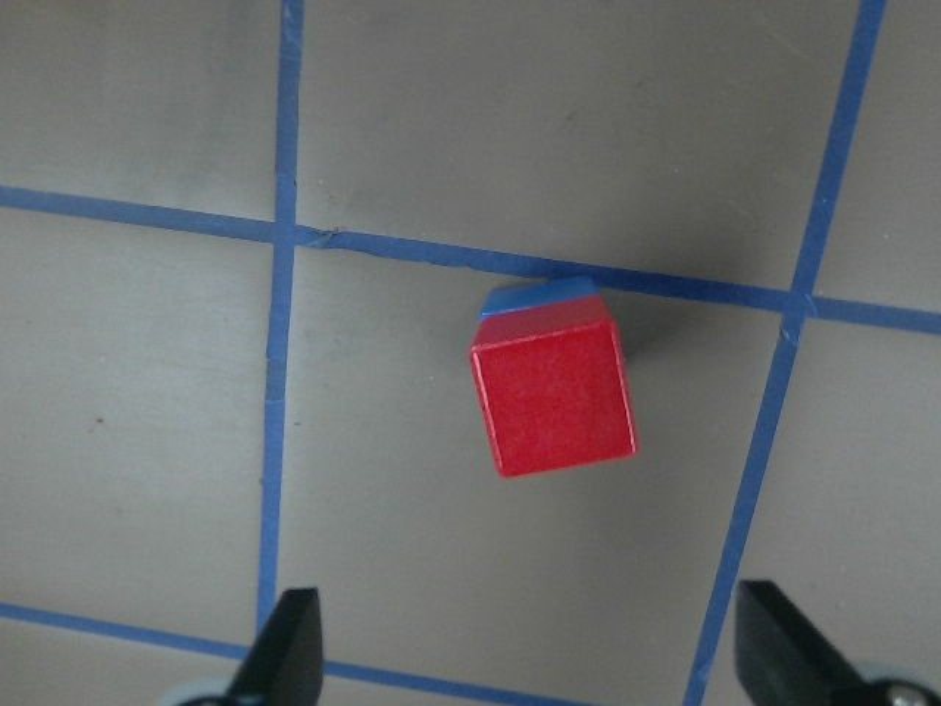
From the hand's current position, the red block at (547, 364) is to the right.
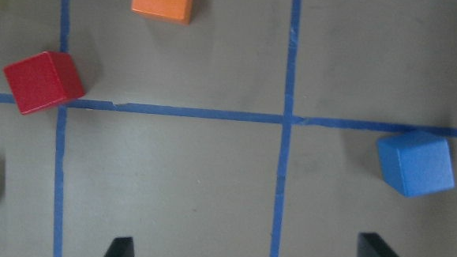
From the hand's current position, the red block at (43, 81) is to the left.
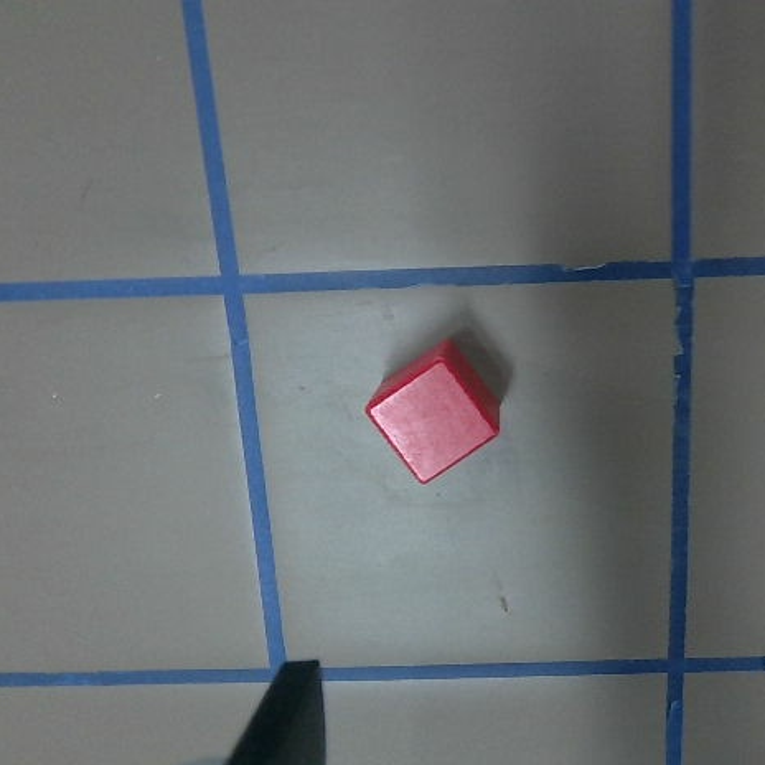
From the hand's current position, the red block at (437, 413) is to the left.
